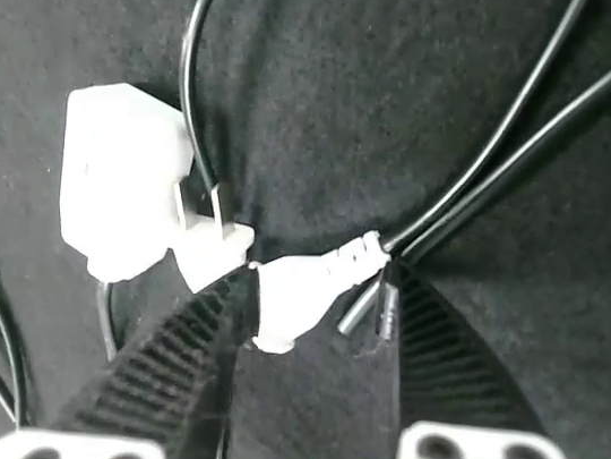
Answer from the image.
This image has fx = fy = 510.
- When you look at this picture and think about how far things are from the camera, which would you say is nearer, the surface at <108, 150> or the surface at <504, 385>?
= surface at <504, 385>
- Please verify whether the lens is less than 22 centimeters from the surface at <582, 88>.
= Yes
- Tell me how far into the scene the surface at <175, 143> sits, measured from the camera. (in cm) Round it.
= 14
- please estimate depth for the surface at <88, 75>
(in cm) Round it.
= 15
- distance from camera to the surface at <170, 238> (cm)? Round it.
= 15
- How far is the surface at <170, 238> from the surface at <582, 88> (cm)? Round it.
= 11
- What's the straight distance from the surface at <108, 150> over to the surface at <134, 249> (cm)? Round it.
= 3
